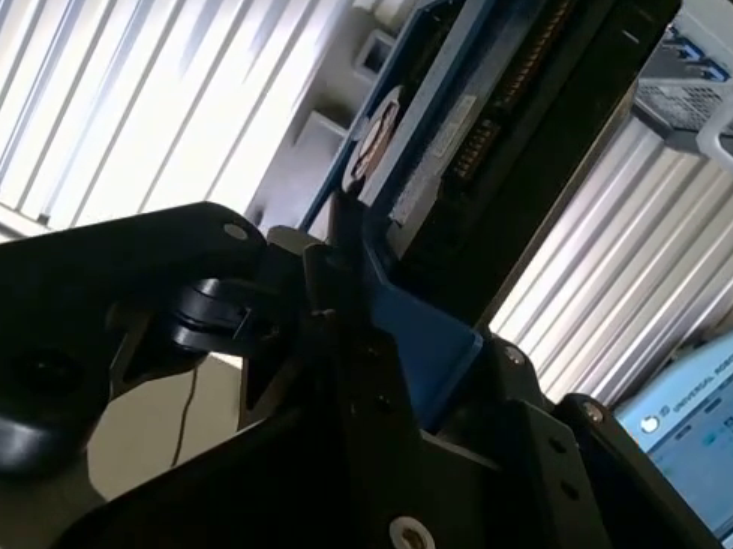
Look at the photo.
The estimated depth of the blue-bracketed disk at 540,90 from the camera is 125 mm.
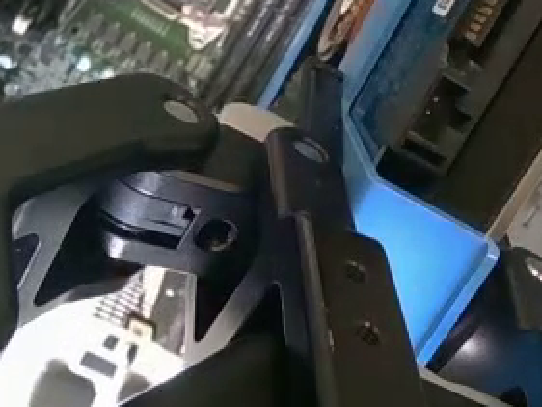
The estimated depth of pixel 529,217 from the camera is 439 mm.
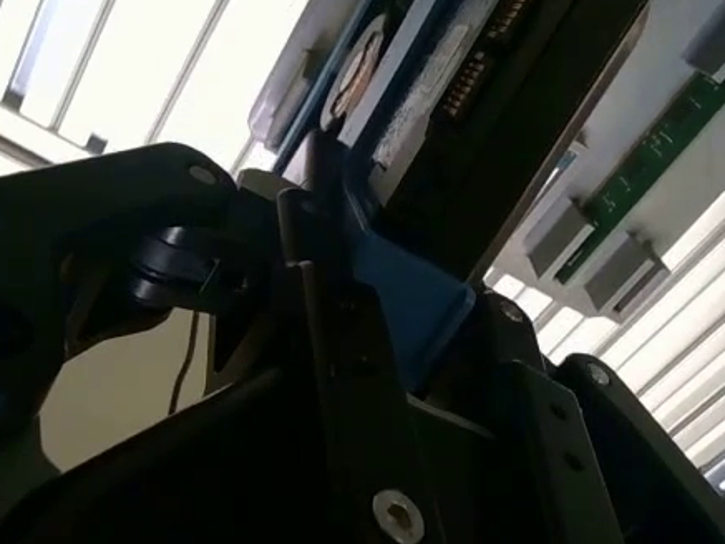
The estimated depth of the disk at 486,32 from the camera is 112 mm.
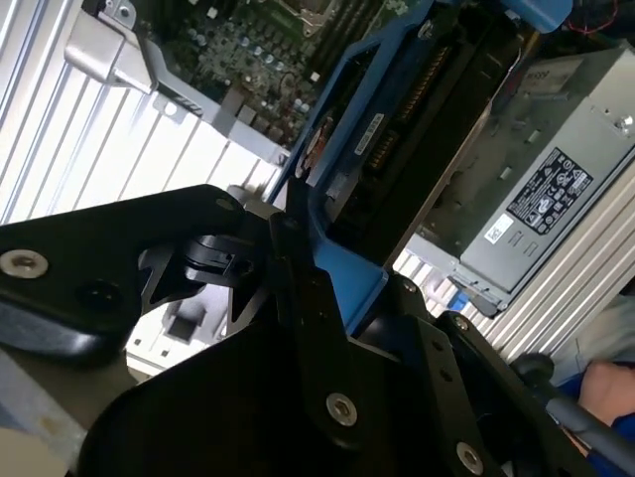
The estimated depth of the disk at 397,149 from the camera is 128 mm.
